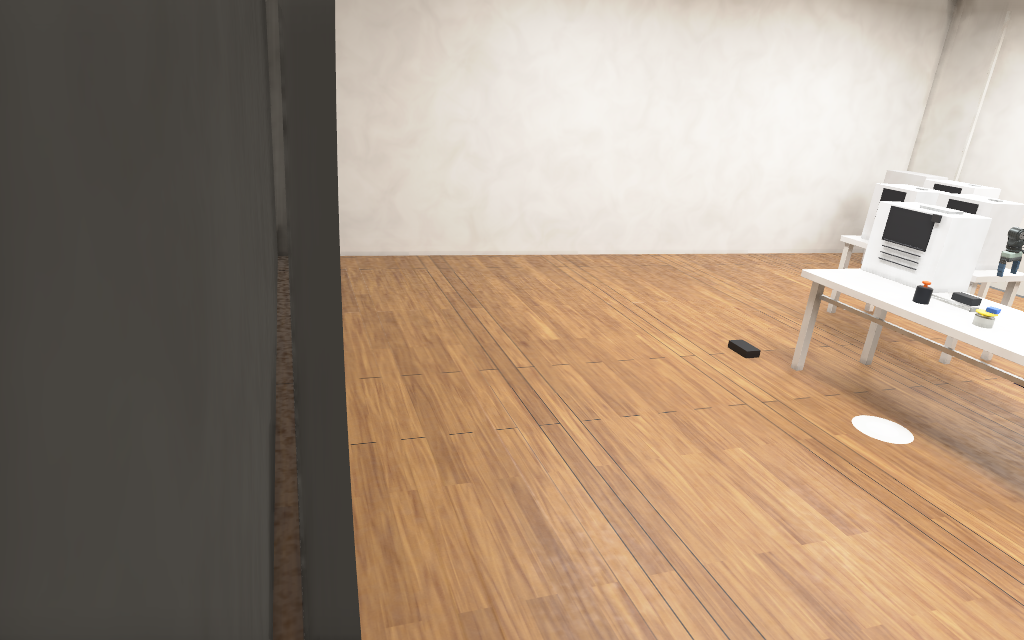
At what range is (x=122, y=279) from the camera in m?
0.395

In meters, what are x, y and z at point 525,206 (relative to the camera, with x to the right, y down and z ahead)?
(0.150, -1.258, 6.987)

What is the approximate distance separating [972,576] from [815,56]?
6.629 m

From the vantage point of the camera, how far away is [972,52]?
304.01 inches

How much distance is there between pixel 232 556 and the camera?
96.4 centimetres

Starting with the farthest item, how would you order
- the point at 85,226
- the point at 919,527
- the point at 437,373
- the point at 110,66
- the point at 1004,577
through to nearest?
the point at 437,373
the point at 919,527
the point at 1004,577
the point at 110,66
the point at 85,226

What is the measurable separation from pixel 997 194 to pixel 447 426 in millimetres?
6282

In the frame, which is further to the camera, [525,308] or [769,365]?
[525,308]

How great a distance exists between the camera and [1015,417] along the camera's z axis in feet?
13.751

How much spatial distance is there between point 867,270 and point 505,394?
2.811 metres

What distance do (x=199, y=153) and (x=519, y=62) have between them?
241.91 inches

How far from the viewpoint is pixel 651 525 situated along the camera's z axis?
2.817 m

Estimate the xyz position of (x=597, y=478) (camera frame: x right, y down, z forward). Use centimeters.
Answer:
(42.4, 78.6, 312.6)

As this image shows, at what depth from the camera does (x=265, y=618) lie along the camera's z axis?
1.736 metres

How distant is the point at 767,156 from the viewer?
25.545 ft

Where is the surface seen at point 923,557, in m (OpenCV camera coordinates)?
(1.804, 1.041, 2.764)

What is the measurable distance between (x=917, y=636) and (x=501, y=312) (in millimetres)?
3582

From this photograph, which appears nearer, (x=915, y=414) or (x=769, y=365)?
(x=915, y=414)

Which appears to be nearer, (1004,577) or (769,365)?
(1004,577)

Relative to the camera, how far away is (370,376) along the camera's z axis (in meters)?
3.975

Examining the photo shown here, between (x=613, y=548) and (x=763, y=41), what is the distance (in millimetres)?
6635

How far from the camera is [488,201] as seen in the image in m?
6.829

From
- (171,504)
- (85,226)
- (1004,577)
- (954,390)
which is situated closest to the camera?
(85,226)
